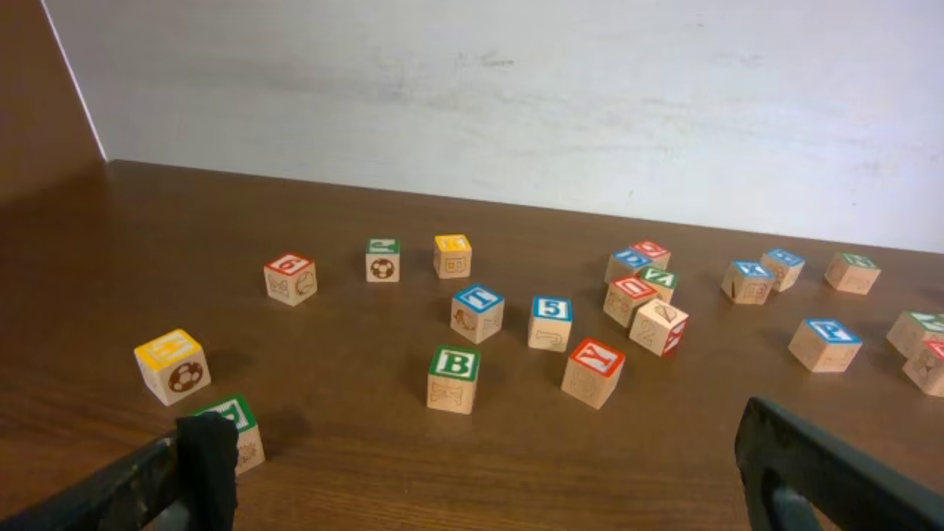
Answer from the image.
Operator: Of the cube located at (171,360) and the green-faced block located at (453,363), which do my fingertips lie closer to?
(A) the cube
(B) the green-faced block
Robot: B
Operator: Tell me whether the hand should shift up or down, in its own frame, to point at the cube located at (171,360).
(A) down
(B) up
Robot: A
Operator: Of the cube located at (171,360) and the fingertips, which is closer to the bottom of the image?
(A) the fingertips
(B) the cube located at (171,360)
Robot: A
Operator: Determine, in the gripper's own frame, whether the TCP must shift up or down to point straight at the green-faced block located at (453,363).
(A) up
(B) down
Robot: B
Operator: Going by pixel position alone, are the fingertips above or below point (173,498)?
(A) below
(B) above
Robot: B
